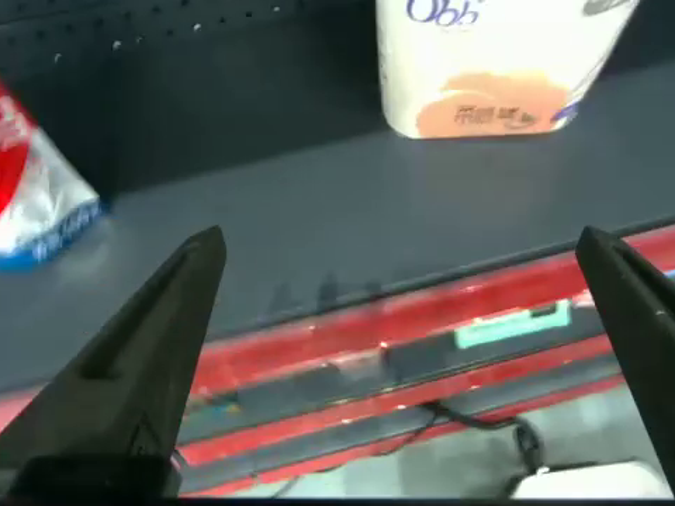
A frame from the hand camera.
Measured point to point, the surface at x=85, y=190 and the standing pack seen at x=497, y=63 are two hundred ninety-nine millimetres apart.
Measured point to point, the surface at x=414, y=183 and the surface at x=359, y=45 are one hundred fifty-six millimetres apart.
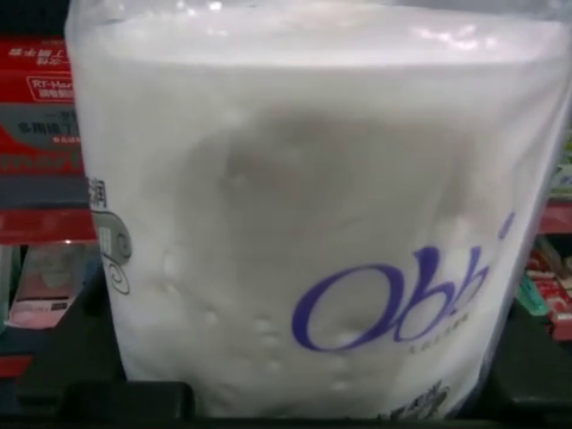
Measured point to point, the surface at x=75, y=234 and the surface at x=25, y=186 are seventy-three millimetres apart.
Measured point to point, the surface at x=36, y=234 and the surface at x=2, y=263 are three hundred ninety-eight millimetres apart.
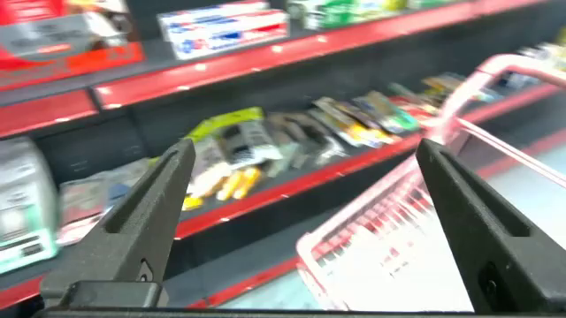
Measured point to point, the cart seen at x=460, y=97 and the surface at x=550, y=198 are one thousand two hundred sixty millimetres apart.
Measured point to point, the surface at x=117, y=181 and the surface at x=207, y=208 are two hundred eighty-six millimetres apart.
